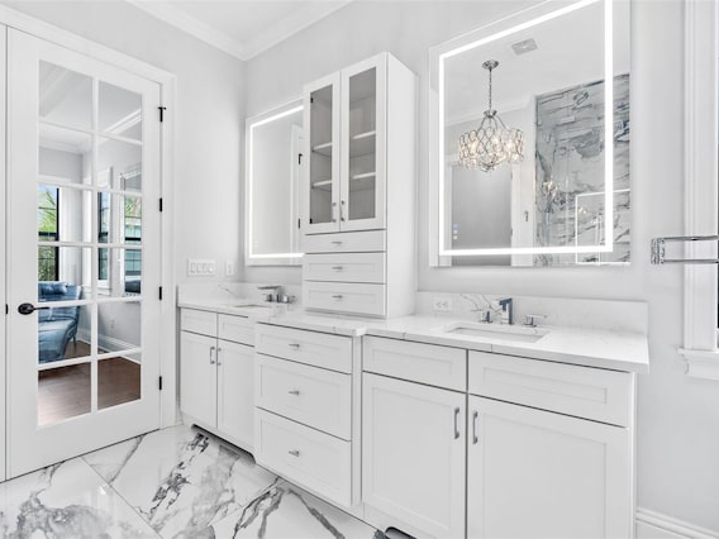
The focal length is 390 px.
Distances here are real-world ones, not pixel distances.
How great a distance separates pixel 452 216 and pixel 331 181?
2.30 ft

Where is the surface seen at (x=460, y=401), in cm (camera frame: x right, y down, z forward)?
(36, 47, 138)

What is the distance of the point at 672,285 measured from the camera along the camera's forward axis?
1464mm

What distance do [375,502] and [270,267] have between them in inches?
73.7

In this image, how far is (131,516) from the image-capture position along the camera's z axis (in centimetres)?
175

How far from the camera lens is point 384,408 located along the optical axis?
1.57 meters

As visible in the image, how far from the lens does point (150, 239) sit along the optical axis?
8.71 feet

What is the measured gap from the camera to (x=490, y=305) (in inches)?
72.8

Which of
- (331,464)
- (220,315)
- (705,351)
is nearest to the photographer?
(705,351)

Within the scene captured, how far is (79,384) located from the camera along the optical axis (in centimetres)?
237

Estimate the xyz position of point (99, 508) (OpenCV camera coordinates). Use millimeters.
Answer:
(-1196, 1099, 1811)

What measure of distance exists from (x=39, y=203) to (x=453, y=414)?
2.48 m

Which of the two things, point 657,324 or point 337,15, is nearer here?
point 657,324

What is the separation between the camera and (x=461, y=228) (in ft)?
6.64

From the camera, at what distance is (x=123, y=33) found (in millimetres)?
2546

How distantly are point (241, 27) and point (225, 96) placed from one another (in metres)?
0.51

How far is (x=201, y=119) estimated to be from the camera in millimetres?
2951

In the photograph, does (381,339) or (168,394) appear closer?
(381,339)

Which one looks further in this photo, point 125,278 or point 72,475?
point 125,278

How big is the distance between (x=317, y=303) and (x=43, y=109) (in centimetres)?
191

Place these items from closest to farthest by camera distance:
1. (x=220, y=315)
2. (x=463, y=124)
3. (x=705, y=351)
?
(x=705, y=351) → (x=463, y=124) → (x=220, y=315)

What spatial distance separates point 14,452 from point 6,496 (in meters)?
0.26

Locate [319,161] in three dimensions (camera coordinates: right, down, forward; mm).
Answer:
(-228, -625, 2234)
